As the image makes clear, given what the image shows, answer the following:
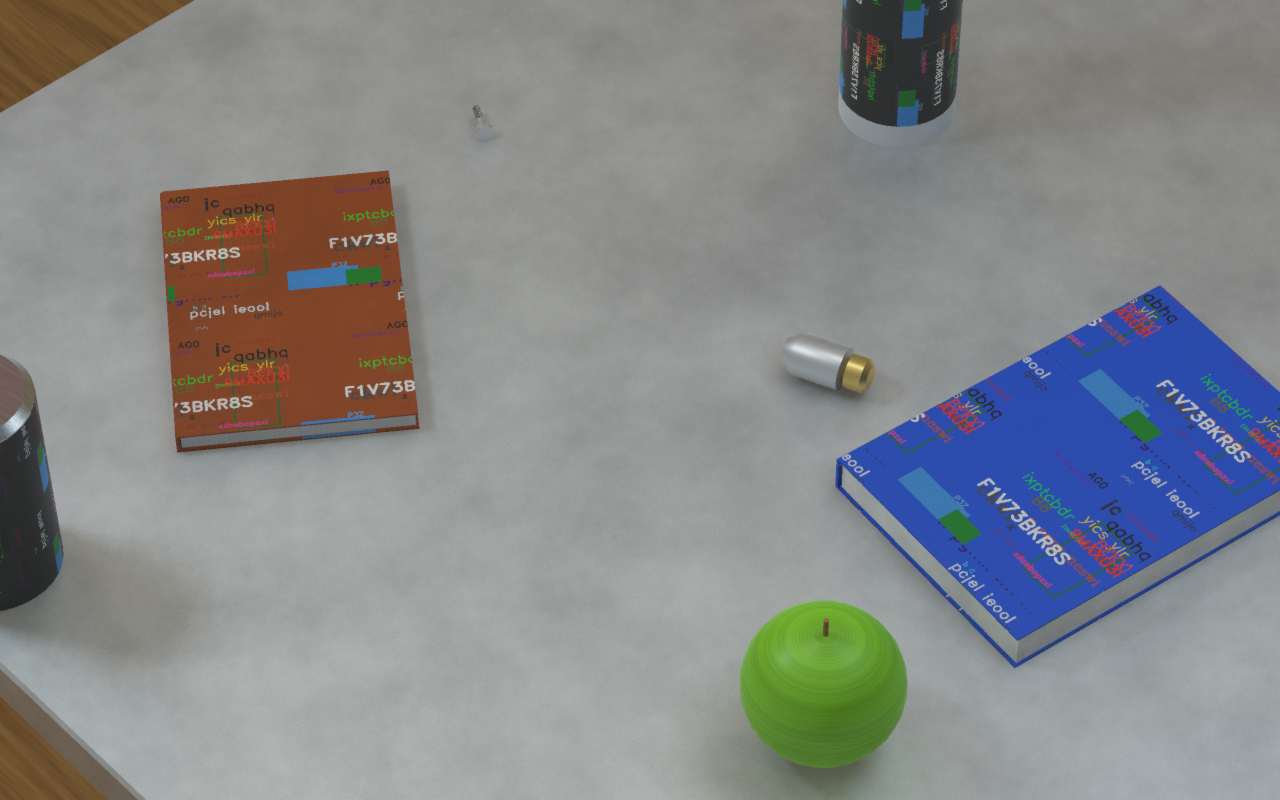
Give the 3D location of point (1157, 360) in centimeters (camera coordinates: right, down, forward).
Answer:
(25.8, -2.0, 193.3)

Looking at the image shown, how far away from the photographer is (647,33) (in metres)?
2.133

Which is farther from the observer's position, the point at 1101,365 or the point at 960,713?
the point at 1101,365

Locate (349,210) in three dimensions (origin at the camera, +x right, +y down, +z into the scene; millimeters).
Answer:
(-151, -99, 2024)

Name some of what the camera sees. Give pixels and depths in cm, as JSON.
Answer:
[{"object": "bolt", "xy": [483, 126], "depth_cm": 206.9}]

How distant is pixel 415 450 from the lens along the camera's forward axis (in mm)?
1924

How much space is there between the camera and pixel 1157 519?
1.861m

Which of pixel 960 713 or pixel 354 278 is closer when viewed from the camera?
pixel 960 713

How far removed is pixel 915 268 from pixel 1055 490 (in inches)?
7.22

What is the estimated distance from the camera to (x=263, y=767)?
179.0cm

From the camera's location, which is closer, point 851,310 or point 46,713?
point 46,713

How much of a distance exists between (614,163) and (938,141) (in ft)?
0.570

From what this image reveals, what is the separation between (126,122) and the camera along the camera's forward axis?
2087 millimetres

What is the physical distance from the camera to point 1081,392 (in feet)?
6.294

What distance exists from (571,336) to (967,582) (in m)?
0.264

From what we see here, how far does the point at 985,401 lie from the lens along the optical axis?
1915mm

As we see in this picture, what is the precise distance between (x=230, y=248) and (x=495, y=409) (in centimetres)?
17.4

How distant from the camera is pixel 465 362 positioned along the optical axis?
6.444 ft
